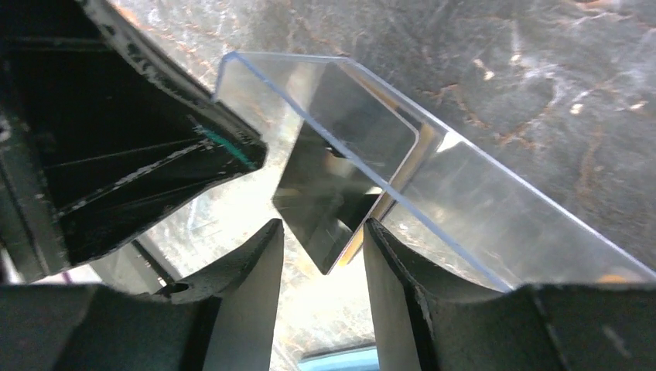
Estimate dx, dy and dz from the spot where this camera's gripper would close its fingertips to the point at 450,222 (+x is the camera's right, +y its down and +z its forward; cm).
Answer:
(5.9, -0.1, 0.5)

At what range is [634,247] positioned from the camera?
123 millimetres

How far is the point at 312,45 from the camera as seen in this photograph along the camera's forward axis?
0.155 metres

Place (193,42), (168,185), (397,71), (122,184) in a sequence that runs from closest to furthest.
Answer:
(122,184) < (168,185) < (397,71) < (193,42)

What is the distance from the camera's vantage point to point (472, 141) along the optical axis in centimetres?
13.7

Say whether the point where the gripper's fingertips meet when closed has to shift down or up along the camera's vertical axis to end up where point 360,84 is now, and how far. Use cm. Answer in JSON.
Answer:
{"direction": "up", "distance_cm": 6.3}

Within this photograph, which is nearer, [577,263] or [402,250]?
[402,250]

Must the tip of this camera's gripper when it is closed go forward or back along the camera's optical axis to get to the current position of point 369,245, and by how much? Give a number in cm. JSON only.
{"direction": "back", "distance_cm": 2.8}

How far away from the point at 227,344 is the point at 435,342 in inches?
1.47

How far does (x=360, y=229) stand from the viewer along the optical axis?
6.21 inches

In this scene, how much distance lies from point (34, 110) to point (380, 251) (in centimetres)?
9.3

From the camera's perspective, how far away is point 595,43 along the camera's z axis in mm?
107

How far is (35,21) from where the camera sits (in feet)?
0.198

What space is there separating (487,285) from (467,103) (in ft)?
0.286

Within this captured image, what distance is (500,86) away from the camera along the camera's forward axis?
124 mm

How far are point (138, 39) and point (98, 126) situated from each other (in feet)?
0.084

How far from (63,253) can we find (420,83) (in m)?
0.133

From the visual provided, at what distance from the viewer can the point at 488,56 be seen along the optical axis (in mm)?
122

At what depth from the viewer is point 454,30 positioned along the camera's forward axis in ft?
0.409

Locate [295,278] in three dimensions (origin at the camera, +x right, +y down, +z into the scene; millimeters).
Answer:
(-21, 62, 226)

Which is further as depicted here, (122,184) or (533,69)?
(533,69)

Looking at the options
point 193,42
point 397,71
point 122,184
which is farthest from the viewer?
point 193,42

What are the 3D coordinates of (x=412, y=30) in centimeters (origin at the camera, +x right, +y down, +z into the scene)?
(3.4, -6.2, 13.2)

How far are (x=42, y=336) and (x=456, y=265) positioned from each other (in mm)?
161

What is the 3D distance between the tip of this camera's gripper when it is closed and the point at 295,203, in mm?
29

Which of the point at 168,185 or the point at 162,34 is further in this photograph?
the point at 162,34

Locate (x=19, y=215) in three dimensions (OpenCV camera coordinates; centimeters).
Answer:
(-6.6, 0.6, 7.1)
